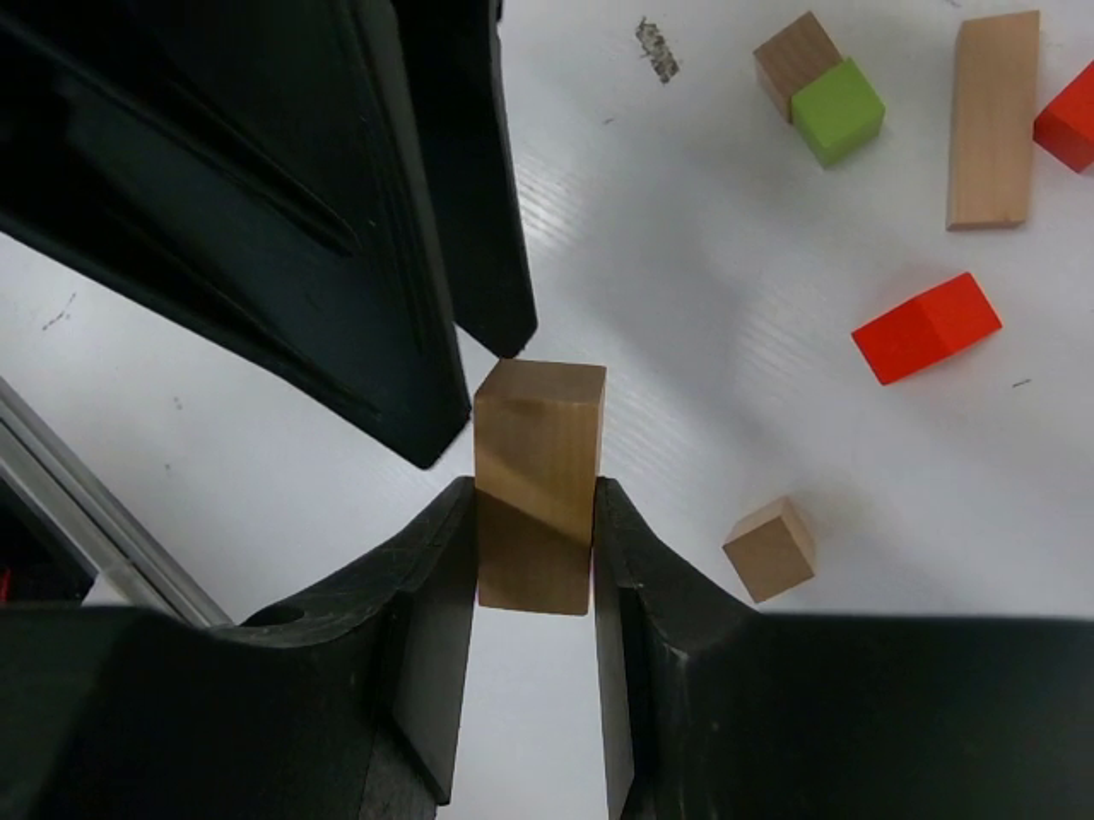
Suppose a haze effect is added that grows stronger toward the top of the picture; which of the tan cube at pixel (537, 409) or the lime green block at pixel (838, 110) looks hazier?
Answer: The lime green block
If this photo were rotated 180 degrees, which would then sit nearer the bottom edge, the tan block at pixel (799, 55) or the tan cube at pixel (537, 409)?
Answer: The tan block
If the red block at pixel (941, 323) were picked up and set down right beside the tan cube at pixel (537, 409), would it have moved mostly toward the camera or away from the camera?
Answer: Toward the camera
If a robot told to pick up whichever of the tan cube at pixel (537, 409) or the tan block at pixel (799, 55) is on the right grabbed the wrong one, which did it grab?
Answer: The tan cube
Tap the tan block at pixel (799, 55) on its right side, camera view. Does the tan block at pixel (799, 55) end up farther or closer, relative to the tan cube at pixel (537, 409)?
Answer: Closer
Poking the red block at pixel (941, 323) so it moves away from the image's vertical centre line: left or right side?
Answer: Left
